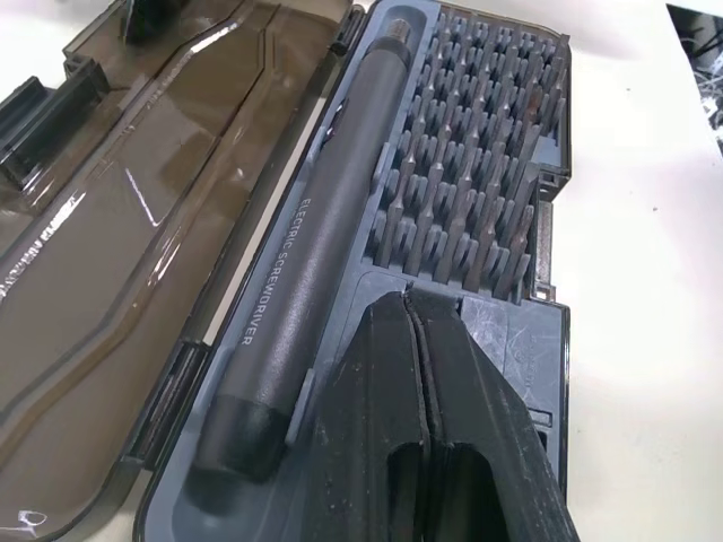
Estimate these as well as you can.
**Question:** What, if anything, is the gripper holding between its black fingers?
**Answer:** The gripper is holding nothing between its closed fingers.

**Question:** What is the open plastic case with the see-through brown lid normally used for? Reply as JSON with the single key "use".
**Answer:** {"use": "storing and carrying a tool set"}

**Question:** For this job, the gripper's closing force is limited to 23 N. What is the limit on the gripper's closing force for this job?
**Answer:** 23 N

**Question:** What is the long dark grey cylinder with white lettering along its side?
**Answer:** An electric screwdriver

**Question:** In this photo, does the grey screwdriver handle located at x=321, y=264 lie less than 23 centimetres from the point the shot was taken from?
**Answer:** Yes

